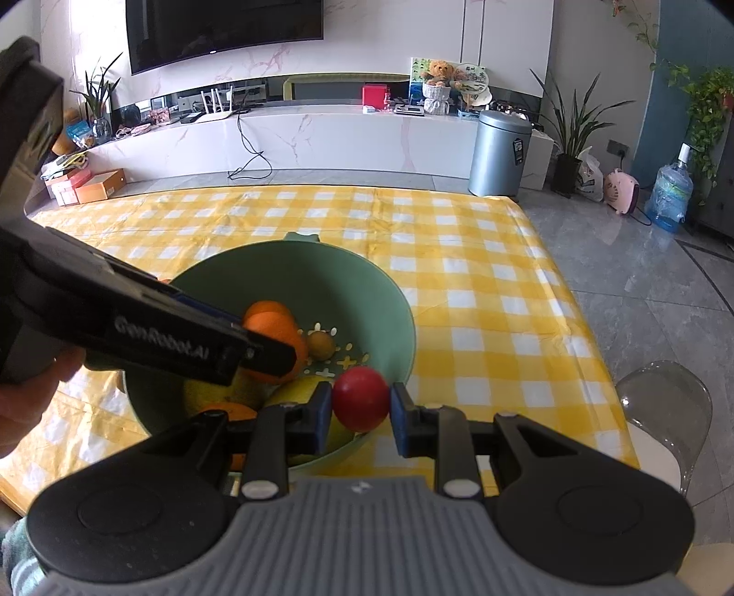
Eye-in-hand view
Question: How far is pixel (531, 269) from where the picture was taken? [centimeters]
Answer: 39.6

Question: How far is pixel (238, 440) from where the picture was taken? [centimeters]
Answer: 8.6

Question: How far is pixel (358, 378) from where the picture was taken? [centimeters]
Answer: 13.8

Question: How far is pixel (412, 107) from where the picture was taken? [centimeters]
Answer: 156.0

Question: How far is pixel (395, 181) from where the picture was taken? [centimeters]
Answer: 158.2

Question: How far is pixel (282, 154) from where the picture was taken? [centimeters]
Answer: 163.5

